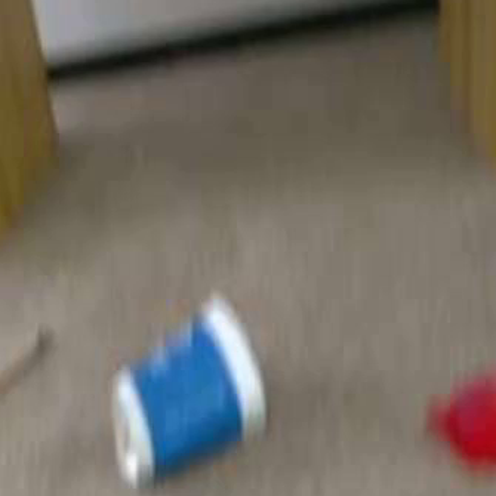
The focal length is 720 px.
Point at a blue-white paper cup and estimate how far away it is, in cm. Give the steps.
Position in the image: (188, 409)
Edge pixels: (112, 424), (256, 357)
Apparent span = √((256 - 112)² + (424 - 357)²) = 159 px
Physical span ≈ 12.5 cm
Depth = focal length × physical span / apparent span = 720 × 12.5 / 159 = 56.6 cm
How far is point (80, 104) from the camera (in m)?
1.397
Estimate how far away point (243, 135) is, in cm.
111.0
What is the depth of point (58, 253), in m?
0.930
